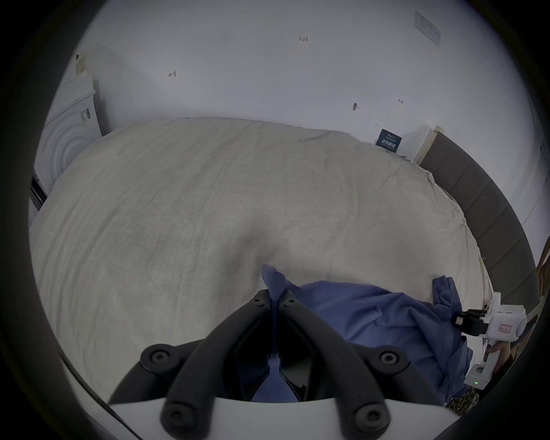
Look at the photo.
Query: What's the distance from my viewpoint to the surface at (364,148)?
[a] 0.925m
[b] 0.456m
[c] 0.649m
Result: c
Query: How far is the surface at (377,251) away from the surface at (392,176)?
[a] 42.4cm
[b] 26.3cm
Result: a
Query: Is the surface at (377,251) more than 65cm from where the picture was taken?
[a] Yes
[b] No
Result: b
